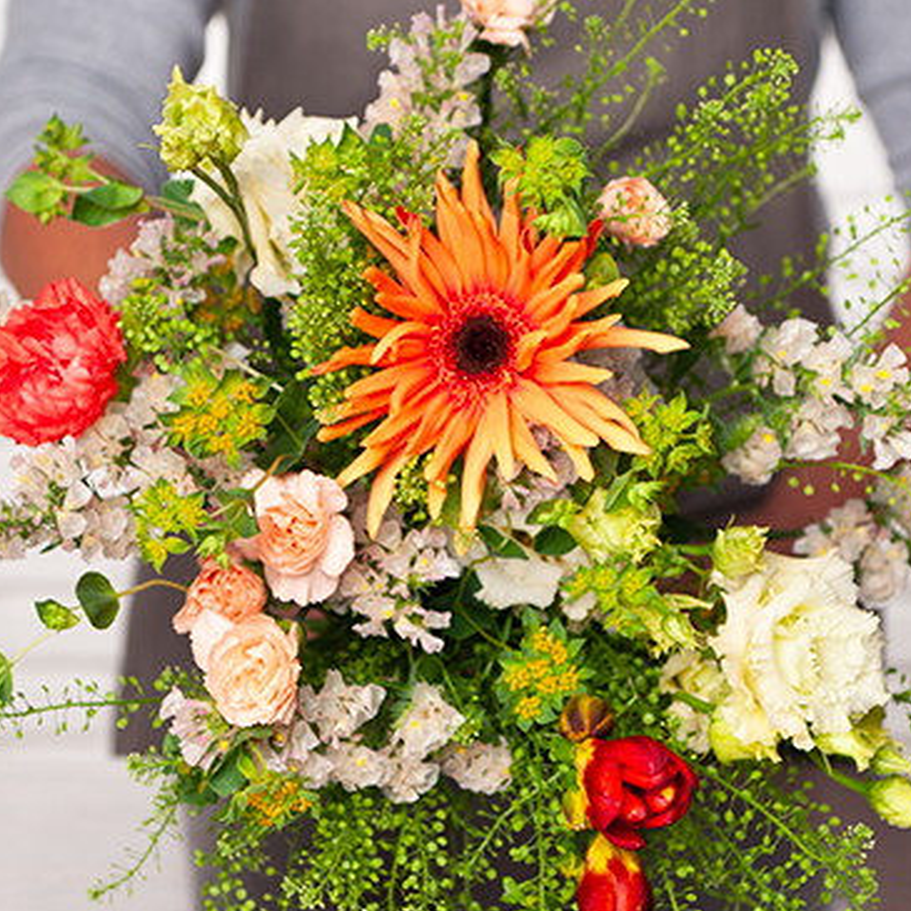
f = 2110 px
<question>What's the minimum gripper opening that fits around the white lisianthus flower @ [797, 652]?</question>
<answer>5.9 cm</answer>
<question>Report the point-to-point distance between the red carnation @ [51, 365] and the orange gerbera daisy @ [477, 353].</question>
<answer>13.2 cm</answer>
<question>How far does the red carnation @ [51, 365] lie from the point of view of this shot?</question>
<answer>64.9 cm</answer>
<question>Before I do anything, I need to know how wide the orange gerbera daisy is.</question>
<answer>9.9 cm</answer>
